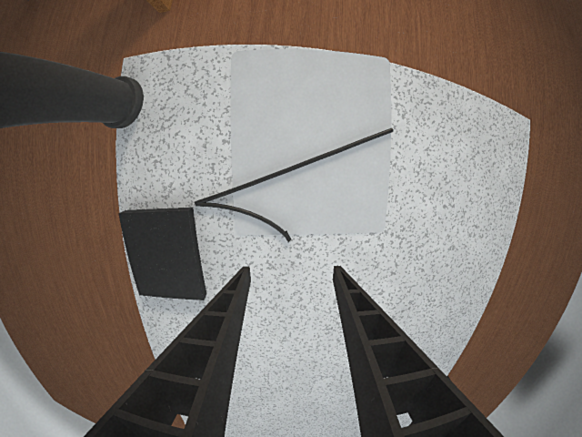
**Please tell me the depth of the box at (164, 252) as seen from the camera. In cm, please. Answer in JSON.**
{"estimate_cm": 37.2}

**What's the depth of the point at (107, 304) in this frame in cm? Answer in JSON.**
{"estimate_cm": 146.5}

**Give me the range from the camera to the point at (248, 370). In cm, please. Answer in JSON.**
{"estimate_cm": 48.9}

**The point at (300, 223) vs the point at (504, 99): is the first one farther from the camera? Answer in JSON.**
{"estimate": false}

